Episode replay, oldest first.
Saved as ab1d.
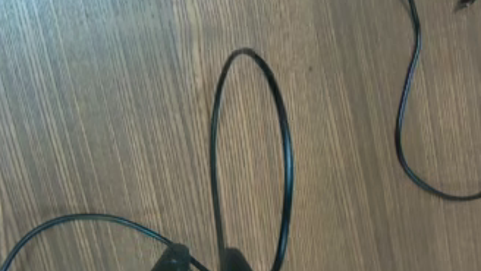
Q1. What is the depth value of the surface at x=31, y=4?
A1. Around 10.3 inches.

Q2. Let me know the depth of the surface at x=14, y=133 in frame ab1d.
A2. Somewhere near 10.5 inches.

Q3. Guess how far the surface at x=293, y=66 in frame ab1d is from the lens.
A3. It's about 13.1 inches away.

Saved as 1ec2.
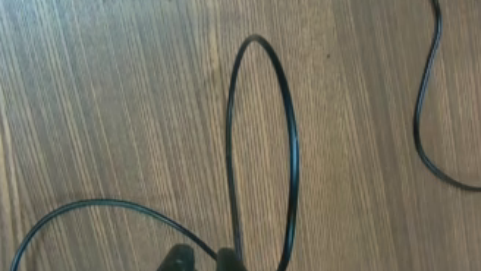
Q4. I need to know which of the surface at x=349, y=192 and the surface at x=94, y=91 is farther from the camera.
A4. Looks like the surface at x=349, y=192.

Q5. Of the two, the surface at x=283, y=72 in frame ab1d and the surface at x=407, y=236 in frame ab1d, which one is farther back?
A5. The more distant is the surface at x=407, y=236 in frame ab1d.

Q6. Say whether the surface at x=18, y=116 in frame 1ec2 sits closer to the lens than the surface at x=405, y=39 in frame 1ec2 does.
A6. yes

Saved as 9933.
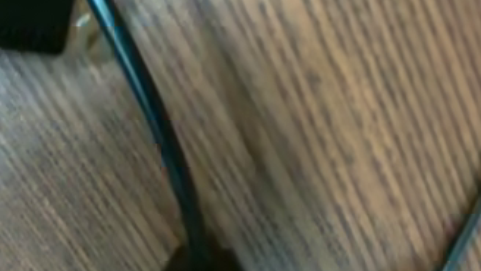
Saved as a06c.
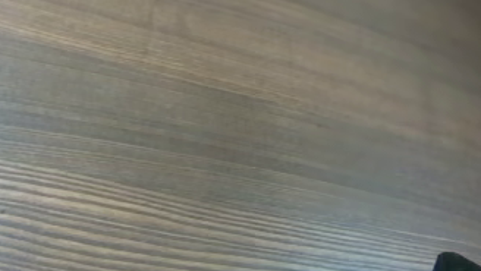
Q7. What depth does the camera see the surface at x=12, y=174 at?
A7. Estimated at 14.5 inches.

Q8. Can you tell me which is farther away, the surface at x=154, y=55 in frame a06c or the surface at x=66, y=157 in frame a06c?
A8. The surface at x=154, y=55 in frame a06c is further away.

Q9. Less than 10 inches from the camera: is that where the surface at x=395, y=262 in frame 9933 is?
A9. yes

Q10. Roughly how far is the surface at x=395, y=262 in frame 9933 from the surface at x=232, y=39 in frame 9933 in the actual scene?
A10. They're about 2.5 inches apart.

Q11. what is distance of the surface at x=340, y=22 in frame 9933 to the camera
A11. Its depth is about 3.8 inches.

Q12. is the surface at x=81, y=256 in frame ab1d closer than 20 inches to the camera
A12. yes

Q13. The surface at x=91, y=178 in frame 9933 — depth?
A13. It's 3.7 inches away.

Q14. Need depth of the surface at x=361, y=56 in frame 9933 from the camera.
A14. It's 3.9 inches away.

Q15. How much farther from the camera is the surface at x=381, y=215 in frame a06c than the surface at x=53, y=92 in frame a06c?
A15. My estimate is 4.3 inches.

